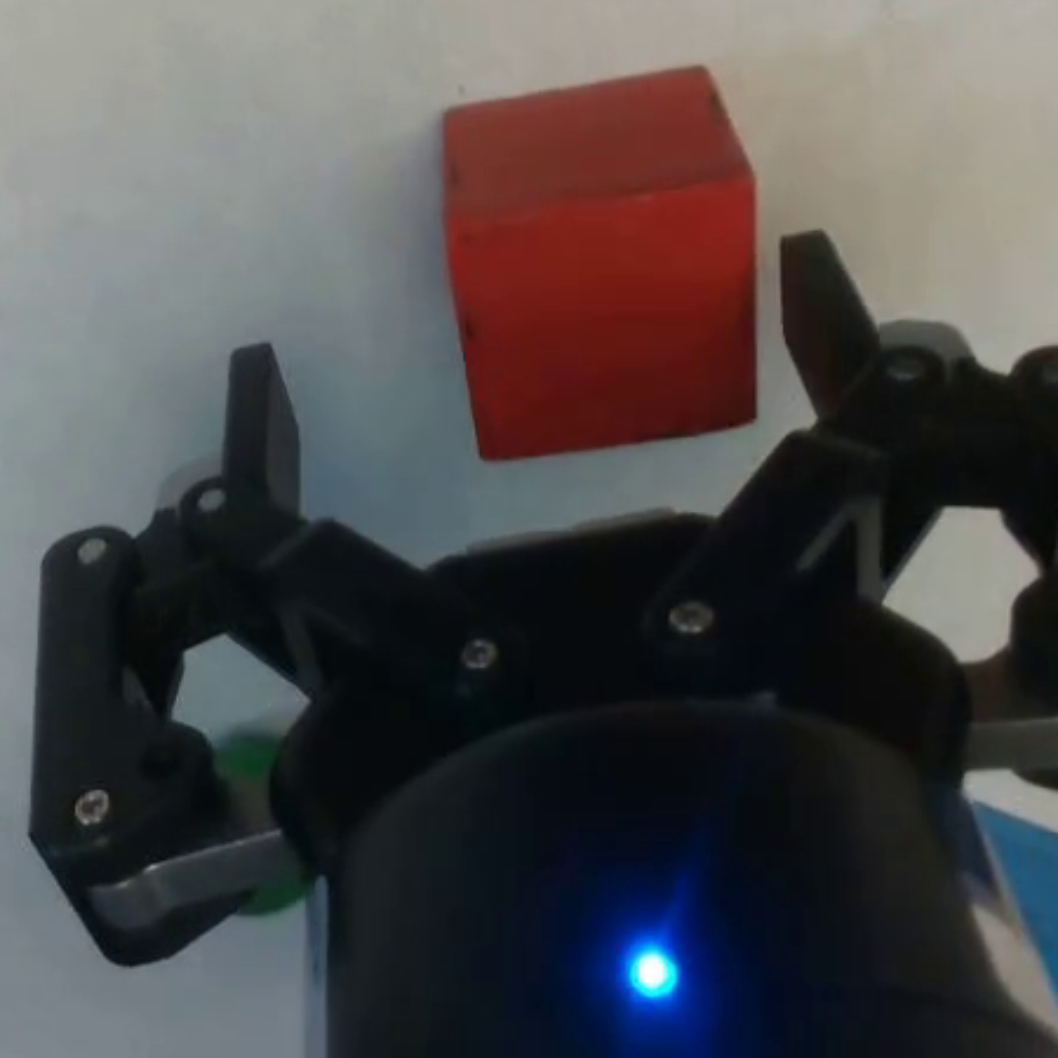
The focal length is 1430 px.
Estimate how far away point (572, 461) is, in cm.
31.6
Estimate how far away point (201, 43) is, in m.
0.26
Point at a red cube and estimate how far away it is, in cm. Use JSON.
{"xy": [600, 201], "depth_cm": 23.0}
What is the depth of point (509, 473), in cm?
31.9
